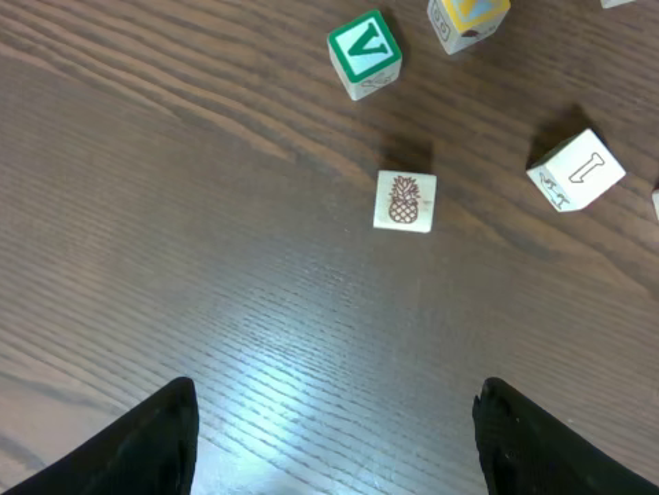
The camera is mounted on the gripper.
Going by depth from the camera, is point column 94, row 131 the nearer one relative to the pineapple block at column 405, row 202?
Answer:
no
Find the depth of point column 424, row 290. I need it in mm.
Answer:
262 millimetres
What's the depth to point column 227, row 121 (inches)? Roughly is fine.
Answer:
11 inches
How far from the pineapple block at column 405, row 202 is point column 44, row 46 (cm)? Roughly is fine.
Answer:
24 centimetres
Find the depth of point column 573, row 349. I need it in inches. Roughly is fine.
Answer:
10 inches
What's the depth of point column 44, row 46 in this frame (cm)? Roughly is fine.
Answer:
28 centimetres
